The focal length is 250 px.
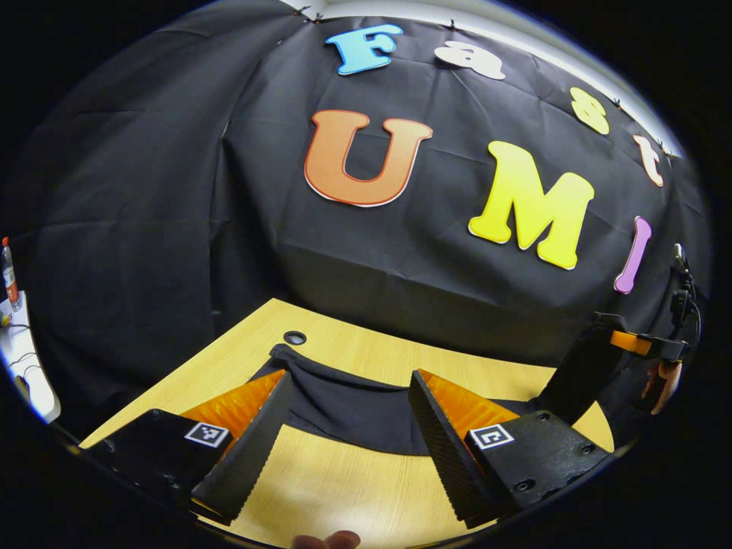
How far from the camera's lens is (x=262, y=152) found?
0.55 metres

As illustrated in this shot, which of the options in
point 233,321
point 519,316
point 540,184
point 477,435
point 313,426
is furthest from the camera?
point 233,321

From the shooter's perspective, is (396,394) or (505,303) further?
(505,303)

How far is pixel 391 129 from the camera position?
50.7 cm

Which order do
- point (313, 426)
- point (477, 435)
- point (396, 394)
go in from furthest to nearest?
point (396, 394) > point (313, 426) > point (477, 435)

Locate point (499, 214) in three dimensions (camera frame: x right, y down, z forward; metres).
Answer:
(0.323, -0.166, 0.513)

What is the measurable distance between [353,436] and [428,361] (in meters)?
0.32

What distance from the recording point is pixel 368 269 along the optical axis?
0.60m

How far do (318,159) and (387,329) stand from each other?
546 mm

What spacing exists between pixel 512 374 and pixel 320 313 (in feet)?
1.95

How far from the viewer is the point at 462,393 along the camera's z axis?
10.7 centimetres

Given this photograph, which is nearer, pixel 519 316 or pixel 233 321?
pixel 519 316

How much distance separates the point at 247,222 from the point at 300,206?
0.18 metres

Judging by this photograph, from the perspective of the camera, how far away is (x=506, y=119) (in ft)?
1.42

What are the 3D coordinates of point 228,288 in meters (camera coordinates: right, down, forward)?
(-0.447, 0.050, 0.702)

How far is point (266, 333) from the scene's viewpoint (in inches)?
19.99

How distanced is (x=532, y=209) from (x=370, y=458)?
2.229ft

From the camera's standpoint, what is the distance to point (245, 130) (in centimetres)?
52.5

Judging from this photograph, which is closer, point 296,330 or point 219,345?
point 219,345

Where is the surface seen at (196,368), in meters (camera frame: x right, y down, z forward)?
(-0.305, 0.192, 0.331)

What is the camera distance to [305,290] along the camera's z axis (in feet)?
2.15

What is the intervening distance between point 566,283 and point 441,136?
558 millimetres

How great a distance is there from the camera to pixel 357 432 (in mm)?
297
